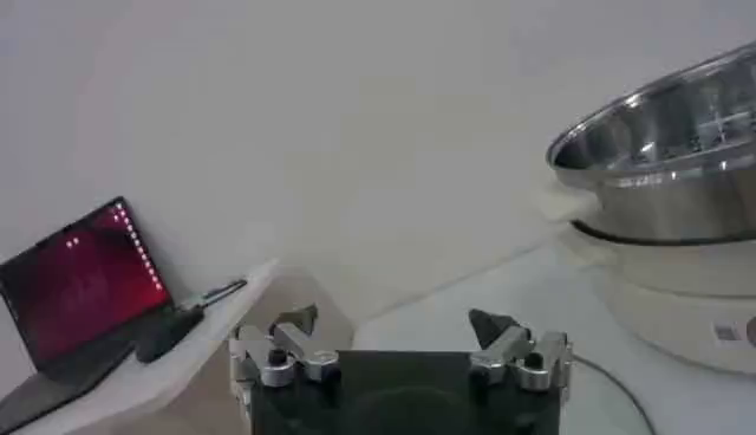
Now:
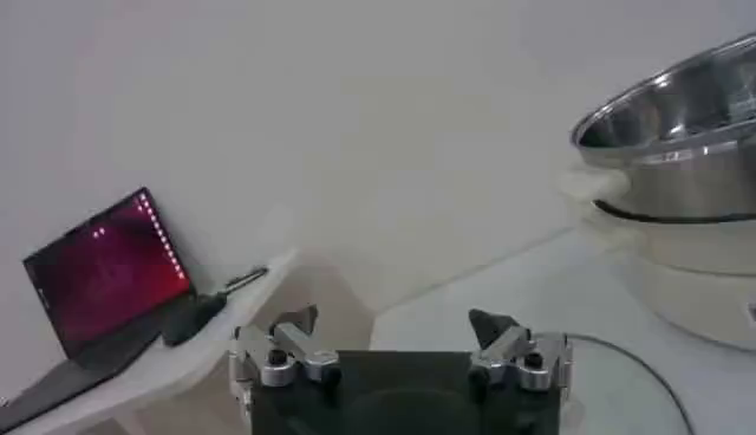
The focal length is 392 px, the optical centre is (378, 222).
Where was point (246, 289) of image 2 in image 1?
[225, 301]
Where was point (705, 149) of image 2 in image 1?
[673, 174]
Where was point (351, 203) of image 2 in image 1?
[333, 214]
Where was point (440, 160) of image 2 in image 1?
[421, 172]
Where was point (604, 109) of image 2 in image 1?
[578, 127]
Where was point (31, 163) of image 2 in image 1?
[0, 170]
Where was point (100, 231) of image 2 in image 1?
[74, 240]
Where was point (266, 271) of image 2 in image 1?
[245, 282]
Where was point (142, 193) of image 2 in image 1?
[118, 202]
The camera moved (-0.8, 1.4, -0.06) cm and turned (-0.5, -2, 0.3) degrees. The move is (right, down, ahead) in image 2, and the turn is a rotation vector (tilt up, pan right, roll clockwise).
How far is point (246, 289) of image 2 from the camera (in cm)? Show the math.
In image 1: (225, 301)
Lens distortion: small
Corrected for the turn = (225, 301) rotated by (0.5, 2, -0.3) degrees = (241, 297)
Parallax in y = 297 - 289 = 8 px, too small to triangulate
Depth by eye ~ 65.9 cm
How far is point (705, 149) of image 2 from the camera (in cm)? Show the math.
In image 1: (673, 174)
Lens distortion: small
Corrected for the turn = (673, 174) rotated by (0.5, 2, -0.3) degrees = (695, 168)
Parallax in y = 168 - 149 = 19 px
Pixels from centre = 168 - 222 = -54 px
Depth = (focal length * move down - pixels from centre * move ahead) / parallax = (392 * 1.4 - (-54) * (-0.06)) / 19 = (548.8 - 3.24) / 19 = 545.56 / 19 = 28.7 cm
